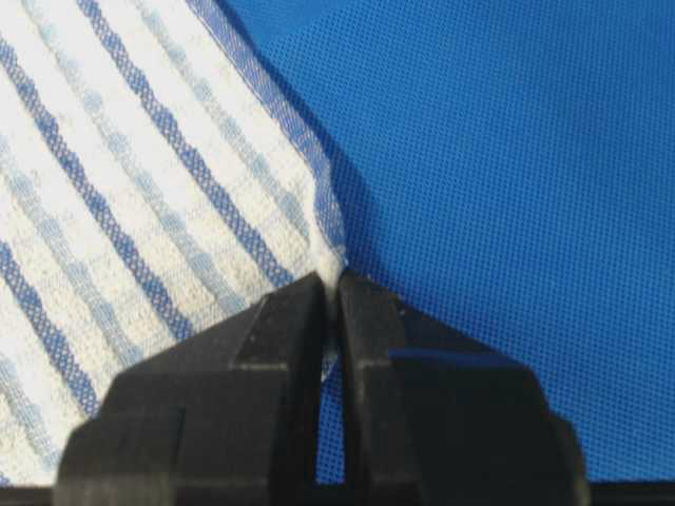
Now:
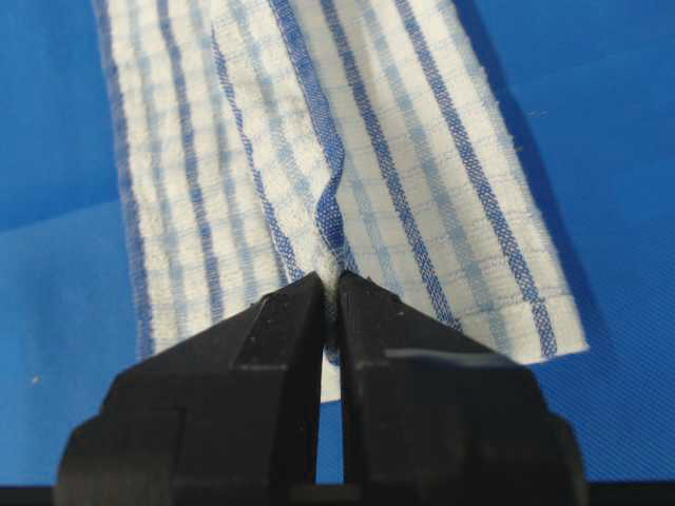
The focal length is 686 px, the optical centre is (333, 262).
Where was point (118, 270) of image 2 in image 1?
out of view
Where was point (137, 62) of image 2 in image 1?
out of view
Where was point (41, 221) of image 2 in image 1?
out of view
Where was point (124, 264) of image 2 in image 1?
out of view
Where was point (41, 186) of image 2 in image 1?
out of view
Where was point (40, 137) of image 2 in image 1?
out of view
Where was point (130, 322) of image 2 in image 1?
out of view
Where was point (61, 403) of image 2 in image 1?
out of view
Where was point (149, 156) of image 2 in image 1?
out of view
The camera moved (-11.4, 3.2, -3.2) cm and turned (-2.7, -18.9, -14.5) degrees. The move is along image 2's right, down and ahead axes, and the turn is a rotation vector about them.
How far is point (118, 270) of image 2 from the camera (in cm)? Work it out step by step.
Match in image 1: out of view, so can't triangulate
Estimated depth ≈ 25.7 cm
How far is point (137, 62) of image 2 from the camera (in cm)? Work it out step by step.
Match in image 1: out of view, so can't triangulate
Estimated depth ≈ 27.8 cm
